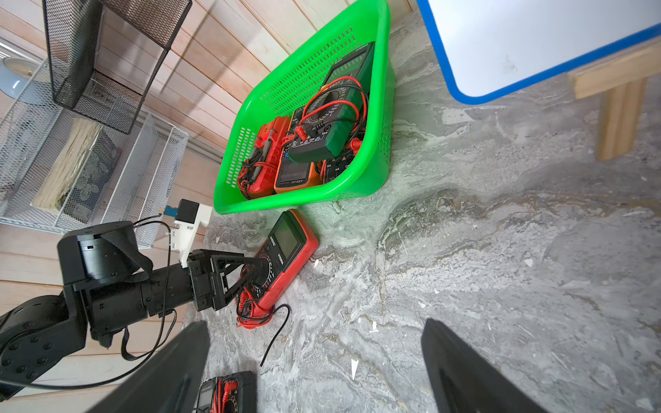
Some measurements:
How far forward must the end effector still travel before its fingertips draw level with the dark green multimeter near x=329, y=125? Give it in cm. 21 cm
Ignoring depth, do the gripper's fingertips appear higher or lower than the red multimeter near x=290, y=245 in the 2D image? lower
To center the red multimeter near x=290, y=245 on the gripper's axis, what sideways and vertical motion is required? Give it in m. left: 0.04 m / down: 0.13 m
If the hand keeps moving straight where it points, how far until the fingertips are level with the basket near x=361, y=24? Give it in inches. 14 in
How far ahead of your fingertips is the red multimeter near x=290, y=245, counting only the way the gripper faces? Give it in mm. 234 mm
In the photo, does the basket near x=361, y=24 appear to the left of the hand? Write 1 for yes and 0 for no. 0
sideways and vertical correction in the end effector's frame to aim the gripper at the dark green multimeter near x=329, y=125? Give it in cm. right: 1 cm / up: 4 cm
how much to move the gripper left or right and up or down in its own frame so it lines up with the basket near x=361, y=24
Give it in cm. right: 6 cm / up: 16 cm
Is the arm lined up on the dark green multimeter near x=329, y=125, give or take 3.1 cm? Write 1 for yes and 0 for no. 0
